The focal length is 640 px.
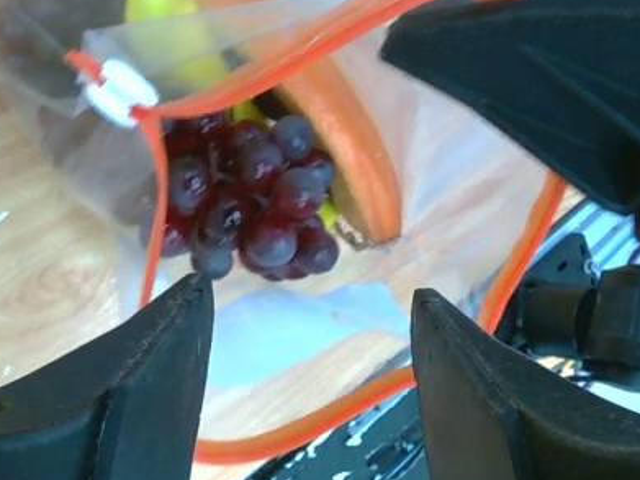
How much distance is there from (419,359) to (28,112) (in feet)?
0.891

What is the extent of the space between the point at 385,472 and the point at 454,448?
39.9 centimetres

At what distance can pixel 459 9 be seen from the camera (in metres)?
0.161

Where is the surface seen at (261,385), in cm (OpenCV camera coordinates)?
(-3.8, 9.4, 41.6)

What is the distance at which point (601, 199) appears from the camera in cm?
17.3

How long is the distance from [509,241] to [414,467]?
20.6 centimetres

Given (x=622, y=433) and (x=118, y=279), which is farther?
(x=118, y=279)

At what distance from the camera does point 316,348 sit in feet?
1.437

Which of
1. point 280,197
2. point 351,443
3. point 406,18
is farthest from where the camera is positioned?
point 351,443

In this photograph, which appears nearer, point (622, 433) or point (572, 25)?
point (622, 433)

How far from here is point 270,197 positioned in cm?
25.9

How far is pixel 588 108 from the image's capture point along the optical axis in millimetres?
164

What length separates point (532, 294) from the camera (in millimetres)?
540

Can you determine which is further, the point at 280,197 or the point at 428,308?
the point at 280,197

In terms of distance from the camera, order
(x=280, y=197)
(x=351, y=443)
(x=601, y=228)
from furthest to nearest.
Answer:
(x=601, y=228) > (x=351, y=443) > (x=280, y=197)

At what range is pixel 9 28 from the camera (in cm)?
31.2

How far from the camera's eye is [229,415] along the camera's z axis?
40.2cm

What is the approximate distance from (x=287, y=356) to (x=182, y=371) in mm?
311

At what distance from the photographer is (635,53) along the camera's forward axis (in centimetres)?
14.7

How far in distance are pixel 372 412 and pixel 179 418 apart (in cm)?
37.2

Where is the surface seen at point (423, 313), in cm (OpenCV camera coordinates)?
(2.0, 1.5, 12.8)

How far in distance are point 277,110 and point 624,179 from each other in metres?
0.154

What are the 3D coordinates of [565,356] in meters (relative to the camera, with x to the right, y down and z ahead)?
(0.197, 0.093, 0.517)
